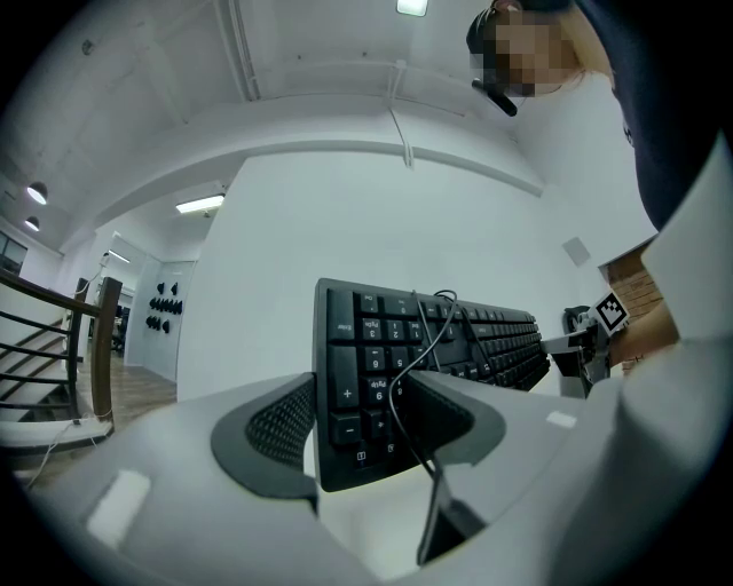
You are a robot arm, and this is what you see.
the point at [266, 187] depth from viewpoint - 29.9 in
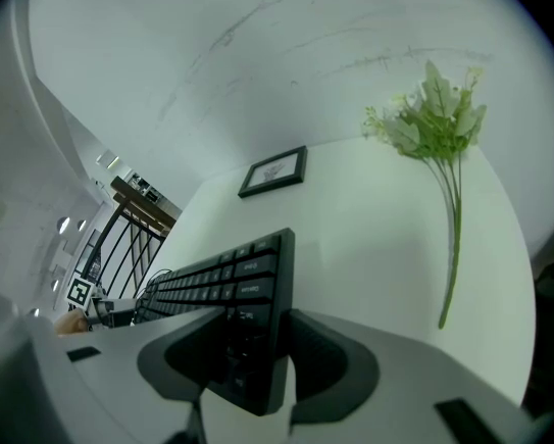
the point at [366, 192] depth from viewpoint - 8.1 in
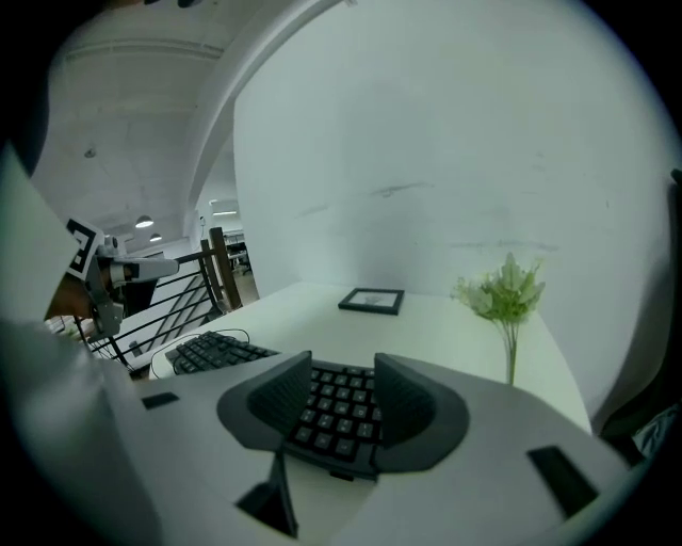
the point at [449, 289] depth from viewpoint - 14.7 in
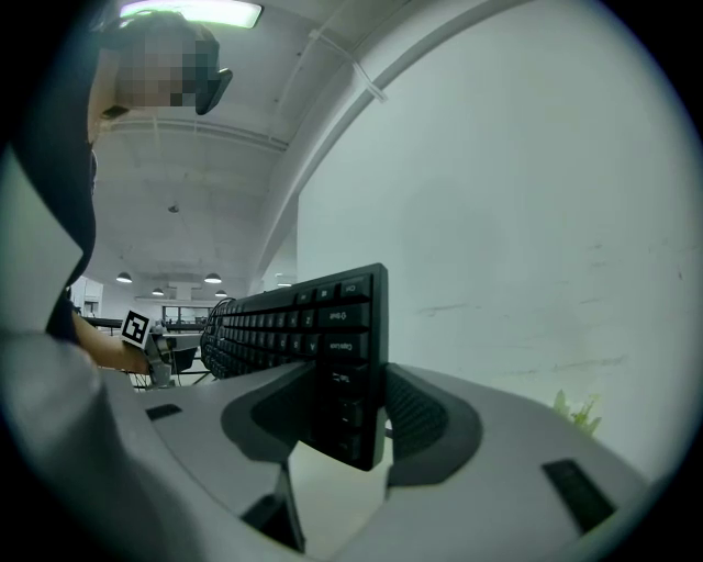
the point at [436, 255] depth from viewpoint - 15.6 in
